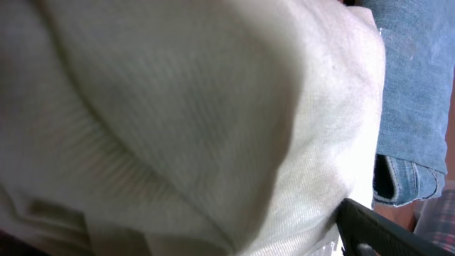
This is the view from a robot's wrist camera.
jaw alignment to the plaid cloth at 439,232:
Right by 31.0 centimetres, then down by 21.2 centimetres.
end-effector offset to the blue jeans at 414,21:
Right by 14.2 centimetres, then up by 6.9 centimetres, then forward by 12.2 centimetres.
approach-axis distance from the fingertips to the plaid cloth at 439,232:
16.5 centimetres.
